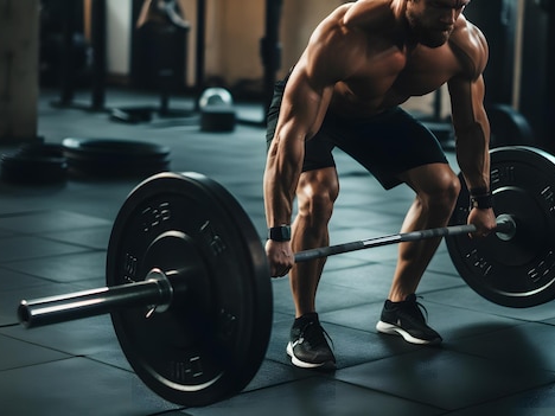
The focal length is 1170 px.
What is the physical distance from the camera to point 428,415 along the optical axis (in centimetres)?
255

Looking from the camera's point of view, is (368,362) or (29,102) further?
(29,102)

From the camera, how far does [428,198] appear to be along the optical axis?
305cm

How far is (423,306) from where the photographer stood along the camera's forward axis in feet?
10.8

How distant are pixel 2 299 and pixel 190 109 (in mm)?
6334

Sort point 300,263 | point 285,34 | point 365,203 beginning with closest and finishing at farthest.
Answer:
point 300,263 → point 365,203 → point 285,34

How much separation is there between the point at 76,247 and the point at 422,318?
1.66m

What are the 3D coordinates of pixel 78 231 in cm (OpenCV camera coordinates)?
(-80, 10, 470)

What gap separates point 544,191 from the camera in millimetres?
3268

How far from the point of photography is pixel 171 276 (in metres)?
2.50

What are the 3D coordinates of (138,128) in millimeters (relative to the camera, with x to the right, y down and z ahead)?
(-1018, -581, 8551)

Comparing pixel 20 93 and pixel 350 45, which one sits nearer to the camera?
pixel 350 45

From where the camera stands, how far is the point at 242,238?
2330mm

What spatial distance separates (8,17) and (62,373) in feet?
14.9

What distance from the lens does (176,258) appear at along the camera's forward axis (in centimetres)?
251

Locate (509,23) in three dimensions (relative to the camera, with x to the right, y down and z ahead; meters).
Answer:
(1.38, -1.10, 6.93)

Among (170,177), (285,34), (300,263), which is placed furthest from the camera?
(285,34)

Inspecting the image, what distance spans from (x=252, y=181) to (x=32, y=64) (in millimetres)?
1818

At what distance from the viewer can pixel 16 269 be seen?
3.97 m

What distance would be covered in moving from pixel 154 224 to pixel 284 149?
0.34 m

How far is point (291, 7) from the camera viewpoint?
1053 cm

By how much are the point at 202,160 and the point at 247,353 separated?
4.70m

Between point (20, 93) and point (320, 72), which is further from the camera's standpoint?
point (20, 93)
